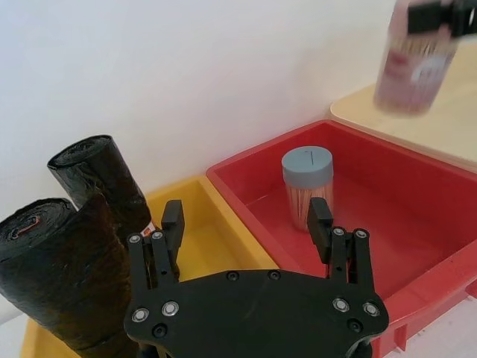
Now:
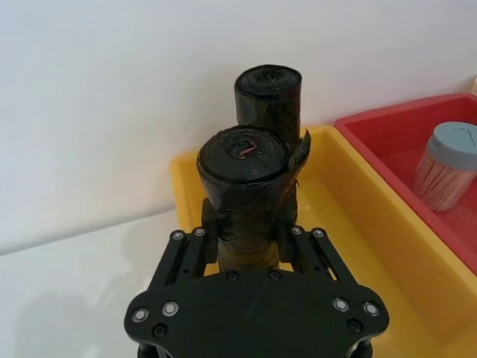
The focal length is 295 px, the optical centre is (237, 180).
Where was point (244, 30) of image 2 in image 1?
[74, 112]
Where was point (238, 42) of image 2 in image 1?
[74, 123]
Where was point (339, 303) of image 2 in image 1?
on the gripper
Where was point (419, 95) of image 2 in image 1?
[282, 130]
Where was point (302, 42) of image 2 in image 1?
[138, 111]
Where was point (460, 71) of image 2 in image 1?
[311, 103]
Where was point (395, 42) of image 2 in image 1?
[233, 93]
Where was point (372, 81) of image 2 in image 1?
[226, 128]
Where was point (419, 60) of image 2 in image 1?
[265, 102]
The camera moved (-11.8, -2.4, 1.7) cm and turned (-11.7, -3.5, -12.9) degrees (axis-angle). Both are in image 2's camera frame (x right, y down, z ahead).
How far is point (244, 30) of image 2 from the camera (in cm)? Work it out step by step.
Same point in image 1: (74, 112)
Lens distortion: small
With the camera's turn undone = (74, 112) rotated by (11.7, 3.5, 12.9) degrees = (111, 12)
Parallax in x = 111 - 244 = -133 px
Pixels from centre = 111 - 237 = -126 px
Depth = (focal length × move right - pixels from centre × move ahead) / parallax = (295 × (-11.8) - (-126) × 1.7) / (-133) = (-3481 - (-214.2)) / (-133) = -3266.8 / (-133) = 24.6 cm
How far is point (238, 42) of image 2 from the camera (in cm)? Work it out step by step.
Same point in image 1: (74, 123)
Lens distortion: small
With the camera's turn undone = (74, 123) rotated by (11.7, 3.5, 12.9) degrees = (110, 25)
Parallax in x = 110 - 238 = -128 px
Pixels from centre = 110 - 237 = -127 px
Depth = (focal length × move right - pixels from centre × move ahead) / parallax = (295 × (-11.8) - (-127) × 1.7) / (-128) = (-3481 - (-215.9)) / (-128) = -3265.1 / (-128) = 25.5 cm
